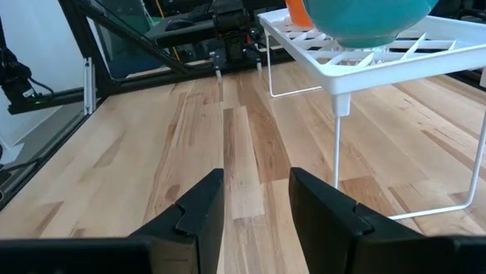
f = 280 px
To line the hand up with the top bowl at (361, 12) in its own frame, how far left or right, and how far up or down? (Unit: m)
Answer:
0.083 right, then 0.068 up
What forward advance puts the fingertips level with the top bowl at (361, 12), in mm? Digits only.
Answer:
122
